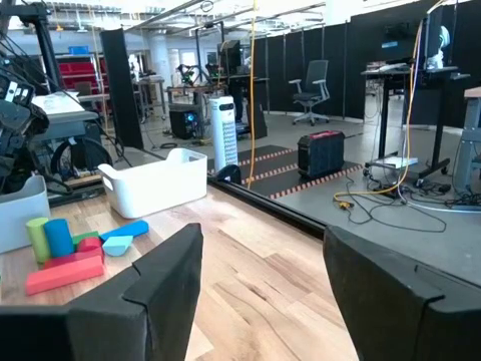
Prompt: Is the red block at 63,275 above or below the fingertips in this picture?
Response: below

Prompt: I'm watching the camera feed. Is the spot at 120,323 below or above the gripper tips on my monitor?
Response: below

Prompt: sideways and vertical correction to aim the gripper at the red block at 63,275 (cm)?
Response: left: 23.0, down: 20.2

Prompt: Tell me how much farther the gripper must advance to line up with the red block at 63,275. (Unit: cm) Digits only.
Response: 25.0

